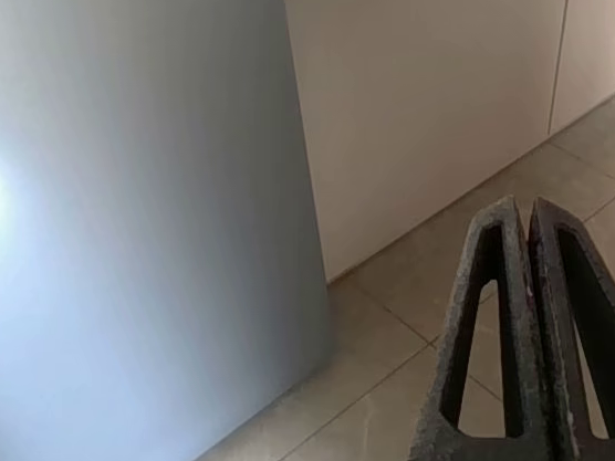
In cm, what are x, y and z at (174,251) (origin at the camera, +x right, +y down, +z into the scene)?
(-14.3, 2.4, 84.8)

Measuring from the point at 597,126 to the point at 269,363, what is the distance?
927 millimetres

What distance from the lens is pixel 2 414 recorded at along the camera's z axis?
823 mm

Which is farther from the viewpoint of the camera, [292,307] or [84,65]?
[292,307]

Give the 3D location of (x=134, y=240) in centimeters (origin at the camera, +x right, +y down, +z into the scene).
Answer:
(-17.6, 1.1, 80.7)

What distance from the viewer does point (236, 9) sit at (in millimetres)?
733

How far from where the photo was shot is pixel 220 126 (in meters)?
0.796

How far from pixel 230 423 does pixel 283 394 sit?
100 mm

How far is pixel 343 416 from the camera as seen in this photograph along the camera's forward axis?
1.099m

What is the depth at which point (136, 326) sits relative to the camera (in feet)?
2.858

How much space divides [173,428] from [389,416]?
0.310m

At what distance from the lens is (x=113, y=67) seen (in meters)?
0.694

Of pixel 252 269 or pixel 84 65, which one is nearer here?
pixel 84 65

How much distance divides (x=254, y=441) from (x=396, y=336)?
275 mm

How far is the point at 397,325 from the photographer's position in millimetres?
1193

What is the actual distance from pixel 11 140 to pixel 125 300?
0.233 metres

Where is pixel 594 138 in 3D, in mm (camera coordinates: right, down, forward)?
(626, -204, 1478)

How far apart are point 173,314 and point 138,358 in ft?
0.213

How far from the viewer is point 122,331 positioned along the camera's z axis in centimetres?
86.4

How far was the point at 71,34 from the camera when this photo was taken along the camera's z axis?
0.657 metres
